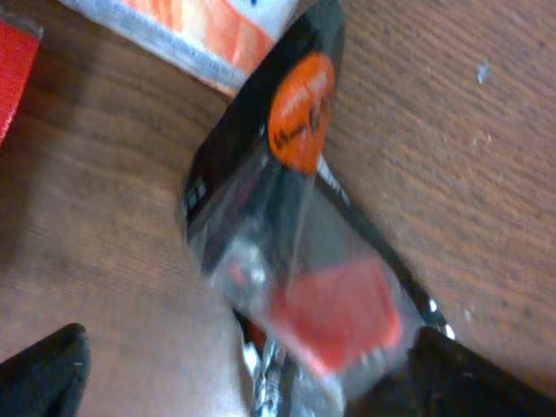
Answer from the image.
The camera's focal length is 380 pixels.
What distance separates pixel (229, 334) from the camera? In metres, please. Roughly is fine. ~0.12 m.
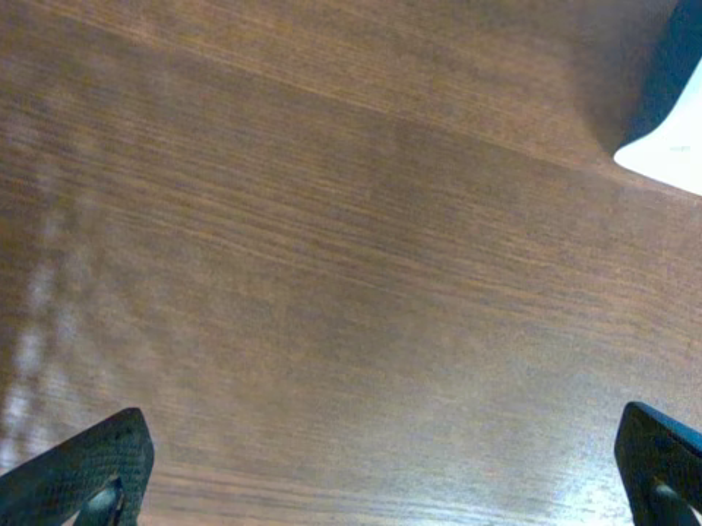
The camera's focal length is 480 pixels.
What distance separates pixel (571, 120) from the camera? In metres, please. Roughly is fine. ~0.29 m.
